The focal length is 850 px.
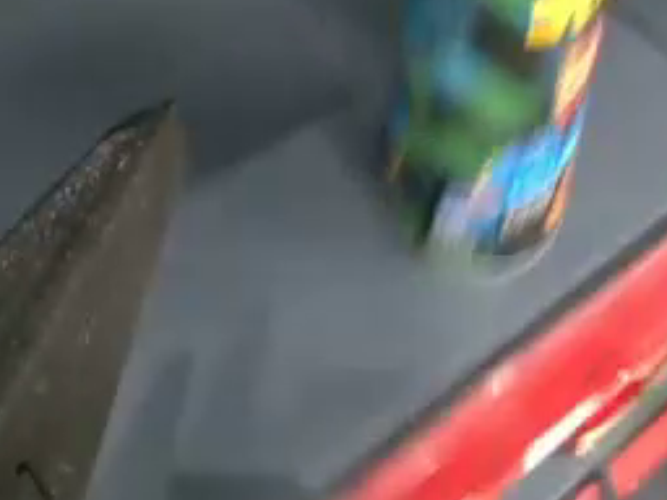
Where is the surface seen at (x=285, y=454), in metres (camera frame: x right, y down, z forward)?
(-0.013, 0.062, 0.271)

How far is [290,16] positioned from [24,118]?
0.393 ft

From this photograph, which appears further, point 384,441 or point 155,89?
point 155,89

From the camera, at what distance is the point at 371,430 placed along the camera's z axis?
27.4 centimetres

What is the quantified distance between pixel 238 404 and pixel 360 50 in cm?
17.0

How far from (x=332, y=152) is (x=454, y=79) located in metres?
0.114

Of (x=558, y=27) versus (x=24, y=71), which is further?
(x=24, y=71)

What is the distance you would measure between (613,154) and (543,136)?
0.105m

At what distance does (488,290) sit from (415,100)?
0.084 meters

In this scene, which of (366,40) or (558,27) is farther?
(366,40)

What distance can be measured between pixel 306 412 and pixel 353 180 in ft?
0.312

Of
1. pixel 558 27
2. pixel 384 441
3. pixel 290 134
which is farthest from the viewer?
pixel 290 134

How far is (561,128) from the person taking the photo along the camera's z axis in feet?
0.797

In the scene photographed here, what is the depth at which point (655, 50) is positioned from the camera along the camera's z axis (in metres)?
0.367

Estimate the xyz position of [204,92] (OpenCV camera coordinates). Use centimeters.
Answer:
(-5.2, -6.6, 36.0)

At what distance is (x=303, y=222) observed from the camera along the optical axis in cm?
32.0

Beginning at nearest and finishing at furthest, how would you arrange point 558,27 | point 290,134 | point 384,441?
point 558,27
point 384,441
point 290,134

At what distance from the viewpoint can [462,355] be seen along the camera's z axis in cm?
28.7

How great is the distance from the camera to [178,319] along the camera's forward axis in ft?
0.980

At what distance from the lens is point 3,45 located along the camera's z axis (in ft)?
1.243

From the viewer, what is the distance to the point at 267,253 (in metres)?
0.313

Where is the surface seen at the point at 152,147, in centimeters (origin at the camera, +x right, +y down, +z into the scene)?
(-2.4, -1.4, 11.9)

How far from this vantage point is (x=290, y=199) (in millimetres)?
326
